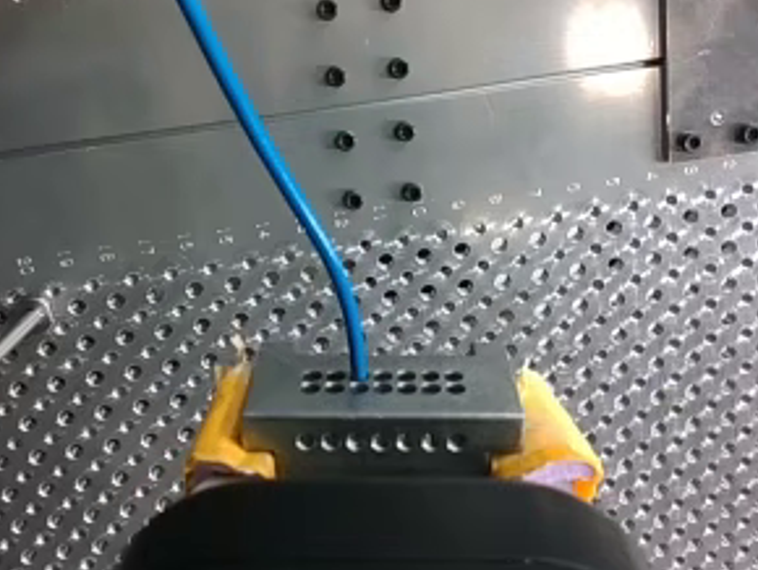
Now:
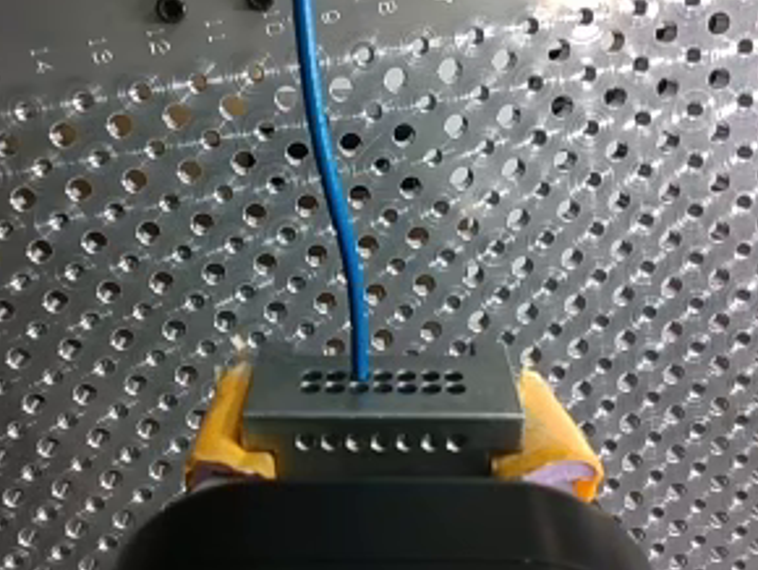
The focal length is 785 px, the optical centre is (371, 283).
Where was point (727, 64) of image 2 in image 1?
[735, 237]
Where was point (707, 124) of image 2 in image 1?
[719, 278]
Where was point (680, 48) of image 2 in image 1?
[701, 227]
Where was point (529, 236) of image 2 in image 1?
[589, 352]
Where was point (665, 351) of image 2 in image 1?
[687, 438]
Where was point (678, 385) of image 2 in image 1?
[697, 464]
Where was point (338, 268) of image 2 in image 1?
hidden
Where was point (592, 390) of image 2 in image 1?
[632, 465]
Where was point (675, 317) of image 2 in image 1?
[695, 413]
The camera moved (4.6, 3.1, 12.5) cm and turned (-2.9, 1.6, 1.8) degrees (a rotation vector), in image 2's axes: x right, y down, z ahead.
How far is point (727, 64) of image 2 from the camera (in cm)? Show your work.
Match in image 1: (735, 237)
Lens distortion: small
With the camera's turn undone = (735, 237) rotated by (2.9, -1.6, -1.8) degrees = (708, 187)
Shift in y = 187 - 64 = 123 px
Pixels from centre = 187 - 283 = -96 px
Depth = (focal length × move down - pixels from centre × move ahead) / shift = (785 × 3.1 - (-96) × 12.5) / 123 = (2433.5 - (-1200)) / 123 = 3633.5 / 123 = 29.5 cm
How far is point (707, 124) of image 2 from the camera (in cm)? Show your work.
Match in image 1: (719, 278)
Lens distortion: small
With the camera's turn undone = (719, 278) rotated by (2.9, -1.6, -1.8) degrees = (693, 228)
Shift in y = 228 - 124 = 104 px
Pixels from centre = 228 - 283 = -55 px
Depth = (focal length × move down - pixels from centre × move ahead) / shift = (785 × 3.1 - (-55) × 12.5) / 104 = (2433.5 - (-687.5)) / 104 = 3121 / 104 = 30.0 cm
